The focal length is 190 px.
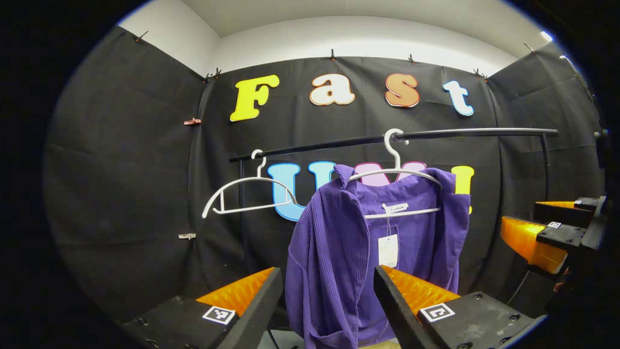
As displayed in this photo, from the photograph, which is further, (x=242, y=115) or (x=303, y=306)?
(x=242, y=115)

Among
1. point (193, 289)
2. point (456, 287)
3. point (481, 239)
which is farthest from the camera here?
point (193, 289)

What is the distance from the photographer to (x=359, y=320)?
1.057 ft

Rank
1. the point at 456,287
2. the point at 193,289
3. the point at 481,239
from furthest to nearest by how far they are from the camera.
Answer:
the point at 193,289 → the point at 481,239 → the point at 456,287

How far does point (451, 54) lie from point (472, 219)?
4.179 feet

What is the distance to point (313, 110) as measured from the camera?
91.9 cm

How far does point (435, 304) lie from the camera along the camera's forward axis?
6.4cm

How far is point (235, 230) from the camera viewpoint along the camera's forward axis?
0.94m

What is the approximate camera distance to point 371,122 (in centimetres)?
86.2

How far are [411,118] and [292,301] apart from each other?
976 mm

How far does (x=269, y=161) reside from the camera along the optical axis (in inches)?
36.00

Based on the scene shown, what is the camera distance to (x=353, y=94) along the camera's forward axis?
2.957 ft

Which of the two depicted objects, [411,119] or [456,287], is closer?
[456,287]

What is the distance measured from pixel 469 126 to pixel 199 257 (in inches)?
68.83

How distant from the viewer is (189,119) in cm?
94.2

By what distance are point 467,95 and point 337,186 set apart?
1.13 meters

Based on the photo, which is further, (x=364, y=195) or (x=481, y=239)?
(x=481, y=239)

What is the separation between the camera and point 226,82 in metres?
1.01

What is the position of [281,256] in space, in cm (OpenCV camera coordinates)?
(-14.3, 44.7, 83.6)

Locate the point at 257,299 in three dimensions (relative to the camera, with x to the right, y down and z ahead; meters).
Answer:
(-0.035, 0.088, 0.092)

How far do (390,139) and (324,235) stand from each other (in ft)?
0.81

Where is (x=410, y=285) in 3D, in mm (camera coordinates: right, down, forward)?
(66, 85, 94)

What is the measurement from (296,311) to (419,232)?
1.144 ft
